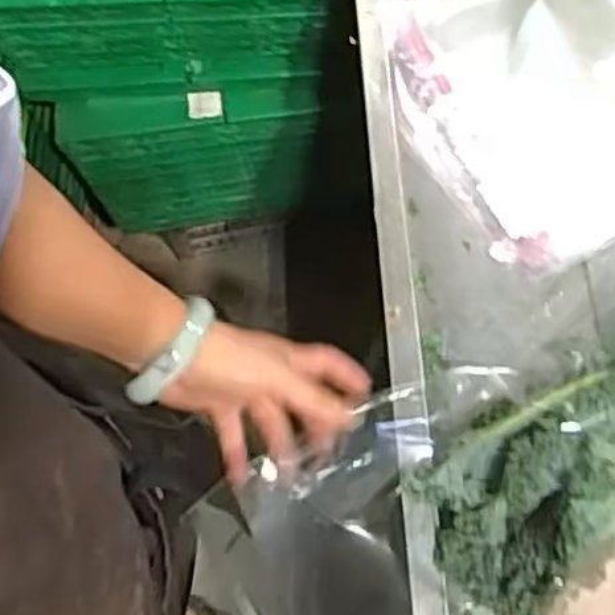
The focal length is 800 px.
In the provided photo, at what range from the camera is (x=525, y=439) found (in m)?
0.556

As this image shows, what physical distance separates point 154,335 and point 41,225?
0.089 metres

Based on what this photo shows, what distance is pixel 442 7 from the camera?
72.9 centimetres

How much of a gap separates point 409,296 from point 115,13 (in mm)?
498

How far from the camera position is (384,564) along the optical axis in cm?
123.0

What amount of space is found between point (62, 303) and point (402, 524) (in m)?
0.271

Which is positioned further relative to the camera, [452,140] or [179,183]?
[179,183]

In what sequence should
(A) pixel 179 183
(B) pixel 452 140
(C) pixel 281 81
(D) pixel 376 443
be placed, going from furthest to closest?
1. (A) pixel 179 183
2. (C) pixel 281 81
3. (B) pixel 452 140
4. (D) pixel 376 443

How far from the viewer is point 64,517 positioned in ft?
1.125

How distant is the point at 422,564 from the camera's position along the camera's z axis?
578 millimetres

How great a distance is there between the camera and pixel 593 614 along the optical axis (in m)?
0.581

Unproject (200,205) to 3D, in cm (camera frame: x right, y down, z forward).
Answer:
(-14.7, -14.8, 116.8)

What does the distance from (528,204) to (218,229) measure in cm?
80.5

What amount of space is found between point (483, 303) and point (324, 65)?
0.437m

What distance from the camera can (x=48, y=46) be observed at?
3.023ft

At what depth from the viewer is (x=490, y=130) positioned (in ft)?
2.237

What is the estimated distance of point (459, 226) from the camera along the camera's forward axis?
672mm

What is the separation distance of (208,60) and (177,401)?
0.542m

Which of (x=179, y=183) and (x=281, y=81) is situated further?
(x=179, y=183)

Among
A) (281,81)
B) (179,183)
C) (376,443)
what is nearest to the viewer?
(376,443)

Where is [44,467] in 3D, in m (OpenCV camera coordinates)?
(-0.094, 0.055, 0.333)

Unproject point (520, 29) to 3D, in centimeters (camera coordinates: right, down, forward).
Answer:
(19.4, -25.5, 69.1)
